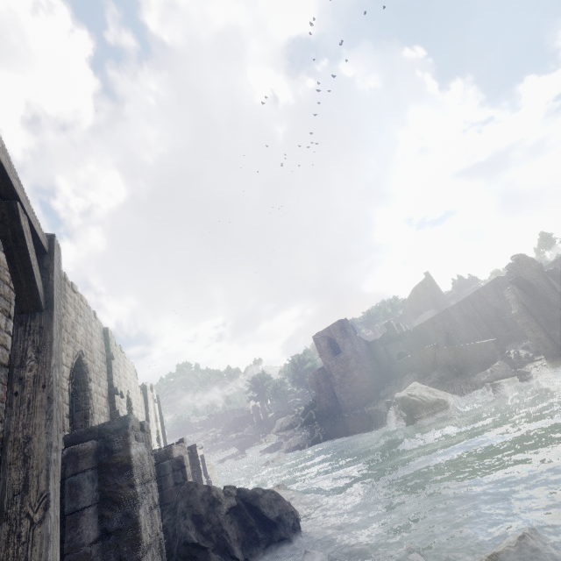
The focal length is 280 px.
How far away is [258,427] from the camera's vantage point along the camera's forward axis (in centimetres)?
6369

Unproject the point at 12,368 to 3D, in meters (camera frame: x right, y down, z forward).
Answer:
(-2.16, 0.71, 2.27)

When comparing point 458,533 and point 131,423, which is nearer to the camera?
point 131,423

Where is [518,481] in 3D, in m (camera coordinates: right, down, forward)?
(8.15, 6.89, 9.61)

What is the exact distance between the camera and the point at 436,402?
66.1ft

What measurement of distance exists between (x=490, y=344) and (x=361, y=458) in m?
15.1

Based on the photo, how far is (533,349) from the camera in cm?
2333

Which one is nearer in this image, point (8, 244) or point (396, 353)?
point (8, 244)

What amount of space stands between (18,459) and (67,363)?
9818mm

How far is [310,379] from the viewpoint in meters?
44.6

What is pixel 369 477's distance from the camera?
16547 mm

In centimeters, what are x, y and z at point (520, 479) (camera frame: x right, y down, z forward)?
(890, 740, 1041)

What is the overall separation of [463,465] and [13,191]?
61.7 ft

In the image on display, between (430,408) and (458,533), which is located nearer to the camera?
(458,533)

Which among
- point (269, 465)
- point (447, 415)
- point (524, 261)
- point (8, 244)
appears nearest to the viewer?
point (8, 244)

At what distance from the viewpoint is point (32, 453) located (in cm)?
204

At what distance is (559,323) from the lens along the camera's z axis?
2284cm

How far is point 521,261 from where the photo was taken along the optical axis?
26.0 meters

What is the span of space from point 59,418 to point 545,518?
11.6 meters

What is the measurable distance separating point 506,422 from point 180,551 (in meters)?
17.8

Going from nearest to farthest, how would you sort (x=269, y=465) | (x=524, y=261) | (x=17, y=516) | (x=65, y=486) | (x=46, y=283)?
(x=17, y=516) → (x=46, y=283) → (x=65, y=486) → (x=524, y=261) → (x=269, y=465)

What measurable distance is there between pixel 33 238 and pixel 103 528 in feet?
16.1

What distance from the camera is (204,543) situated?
25.4ft
